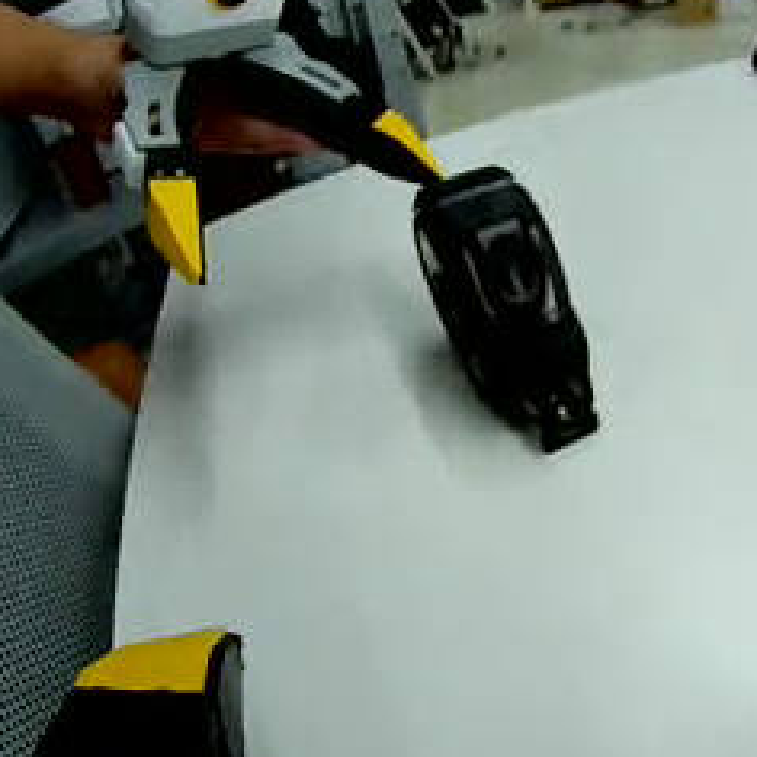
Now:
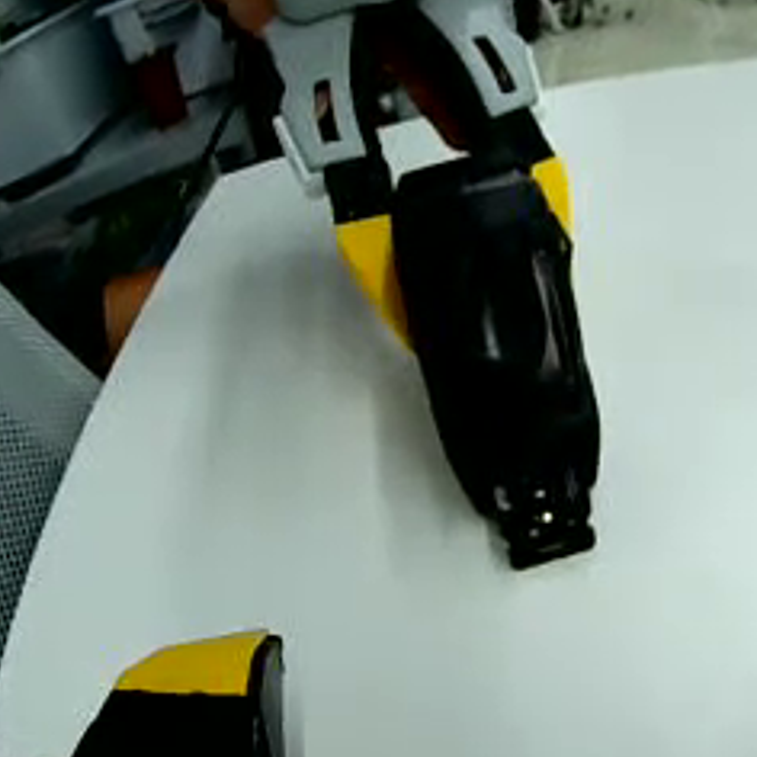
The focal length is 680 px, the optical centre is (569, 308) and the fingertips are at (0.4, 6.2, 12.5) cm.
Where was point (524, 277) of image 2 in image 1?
[527, 244]
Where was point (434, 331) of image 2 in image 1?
[469, 295]
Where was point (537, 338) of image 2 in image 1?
[541, 285]
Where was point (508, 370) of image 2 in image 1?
[527, 309]
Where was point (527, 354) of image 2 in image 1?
[536, 296]
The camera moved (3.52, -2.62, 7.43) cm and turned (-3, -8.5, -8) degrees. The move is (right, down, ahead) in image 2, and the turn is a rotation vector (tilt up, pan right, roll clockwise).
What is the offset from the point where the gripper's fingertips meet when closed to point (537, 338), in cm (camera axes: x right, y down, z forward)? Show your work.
In image 1: (541, 285)
Lens distortion: small
Without the rotation = (541, 285) rotated by (3, 8.5, 8) degrees = (648, 252)
Parallax in x = 648 - 537 = 111 px
Pixels from centre = 648 - 569 = 79 px
Depth = (focal length * move right - pixels from centre * move ahead) / parallax = (680 * 3.52 - 79 * 7.43) / 111 = (2393.6 - 586.97) / 111 = 1806.63 / 111 = 16.3 cm
Right of the camera = (x - centre x) * depth / focal length = (537 - 569) * 16.3 / 680 = -0.8 cm
Down from the camera = (y - centre y) * depth / focal length = (338 - 308) * 16.3 / 680 = 0.7 cm
Offset = (right, down, depth) - fingertips = (-0.8, 0.7, 16.3) - (0.4, 6.2, 12.5) = (-1.2, -5.5, 3.8) cm
Between the fingers? no
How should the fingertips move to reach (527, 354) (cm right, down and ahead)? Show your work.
In image 1: (536, 296)
Lens distortion: small
Without the rotation = (536, 296) rotated by (3, 8.5, 8) degrees = (641, 263)
Parallax in x = 641 - 527 = 114 px
Pixels from centre = 641 - 569 = 72 px
Depth = (focal length * move right - pixels from centre * move ahead) / parallax = (680 * 3.52 - 72 * 7.43) / 114 = (2393.6 - 534.96) / 114 = 1858.64 / 114 = 16.3 cm
Right of the camera = (x - centre x) * depth / focal length = (527 - 569) * 16.3 / 680 = -1.0 cm
Down from the camera = (y - centre y) * depth / focal length = (354 - 308) * 16.3 / 680 = 1.1 cm
Offset = (right, down, depth) - fingertips = (-1.0, 1.1, 16.3) - (0.4, 6.2, 12.5) = (-1.4, -5.1, 3.8) cm
Between the fingers? no
